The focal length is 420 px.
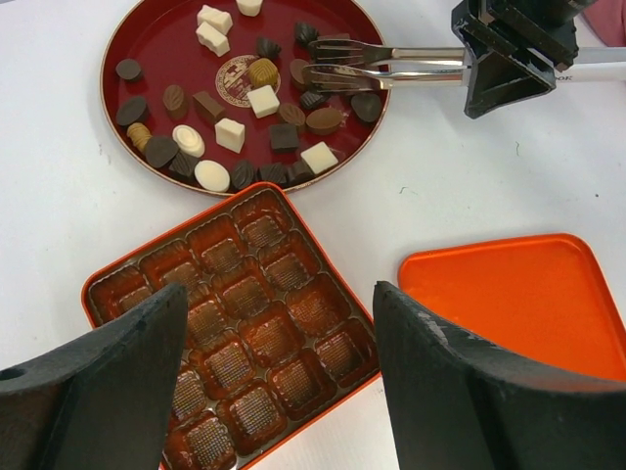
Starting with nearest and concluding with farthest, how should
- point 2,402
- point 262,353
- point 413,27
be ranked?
point 2,402 → point 262,353 → point 413,27

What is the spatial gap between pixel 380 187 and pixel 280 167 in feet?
0.338

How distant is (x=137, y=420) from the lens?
9.3 centimetres

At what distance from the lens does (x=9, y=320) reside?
0.353 m

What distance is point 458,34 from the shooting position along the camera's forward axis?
1.023 ft

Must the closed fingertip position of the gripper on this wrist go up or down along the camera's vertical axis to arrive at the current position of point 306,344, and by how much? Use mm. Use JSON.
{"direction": "down", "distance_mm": 66}

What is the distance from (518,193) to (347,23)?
0.267m

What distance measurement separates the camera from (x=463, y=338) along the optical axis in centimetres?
9.5

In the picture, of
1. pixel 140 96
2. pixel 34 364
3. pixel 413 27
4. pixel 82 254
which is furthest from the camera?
pixel 413 27

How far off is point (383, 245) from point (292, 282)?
0.105m

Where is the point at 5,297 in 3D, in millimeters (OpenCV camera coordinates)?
(-277, 56, 359)

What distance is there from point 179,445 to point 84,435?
0.279 meters

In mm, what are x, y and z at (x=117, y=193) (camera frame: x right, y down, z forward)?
(-192, -41, 403)

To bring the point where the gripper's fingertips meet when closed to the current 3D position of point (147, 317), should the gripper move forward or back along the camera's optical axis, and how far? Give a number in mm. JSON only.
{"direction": "back", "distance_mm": 45}

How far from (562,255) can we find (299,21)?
1.228 feet

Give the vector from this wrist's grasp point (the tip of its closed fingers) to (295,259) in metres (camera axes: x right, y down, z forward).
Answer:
(-0.003, 0.002, 0.209)

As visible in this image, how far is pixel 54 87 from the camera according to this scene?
0.439 meters

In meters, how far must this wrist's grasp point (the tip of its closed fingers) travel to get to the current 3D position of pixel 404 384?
0.056

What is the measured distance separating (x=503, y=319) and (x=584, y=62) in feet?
0.709

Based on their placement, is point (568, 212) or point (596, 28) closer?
point (568, 212)

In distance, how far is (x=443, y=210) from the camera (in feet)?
1.392

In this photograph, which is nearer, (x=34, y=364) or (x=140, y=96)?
(x=34, y=364)

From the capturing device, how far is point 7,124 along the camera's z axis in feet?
1.377

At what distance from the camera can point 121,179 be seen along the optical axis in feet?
1.339

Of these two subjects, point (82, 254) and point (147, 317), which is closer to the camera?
point (147, 317)

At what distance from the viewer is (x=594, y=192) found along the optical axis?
445 millimetres

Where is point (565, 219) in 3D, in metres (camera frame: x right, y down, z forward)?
(0.248, -0.015, 0.431)
